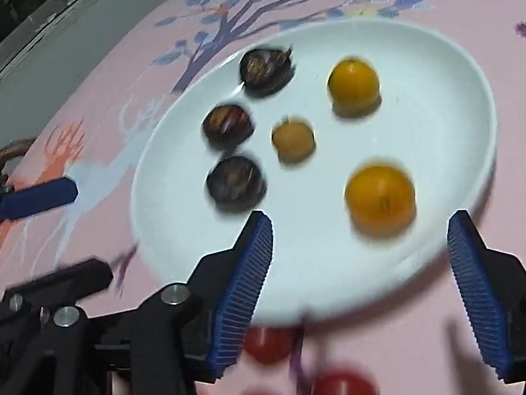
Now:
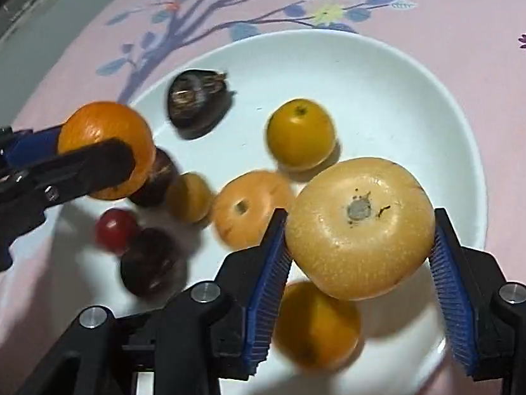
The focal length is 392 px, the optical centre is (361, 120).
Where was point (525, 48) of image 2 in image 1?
[519, 34]
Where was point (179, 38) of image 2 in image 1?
[233, 34]
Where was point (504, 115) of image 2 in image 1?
[505, 75]
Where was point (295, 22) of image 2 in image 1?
[337, 20]
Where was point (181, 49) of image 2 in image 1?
[235, 42]
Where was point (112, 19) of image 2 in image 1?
[159, 22]
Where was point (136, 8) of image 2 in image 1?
[182, 14]
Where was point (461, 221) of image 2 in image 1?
[480, 124]
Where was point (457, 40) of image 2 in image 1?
[467, 29]
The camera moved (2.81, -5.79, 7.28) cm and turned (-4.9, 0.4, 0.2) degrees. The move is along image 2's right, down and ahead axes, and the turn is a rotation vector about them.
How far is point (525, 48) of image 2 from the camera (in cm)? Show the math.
Match in image 1: (519, 34)
Lens distortion: too large to triangulate
Depth by eye ≈ 24.9 cm
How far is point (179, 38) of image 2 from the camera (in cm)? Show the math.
Match in image 1: (233, 34)
Lens distortion: too large to triangulate
Depth by eye ≈ 36.7 cm
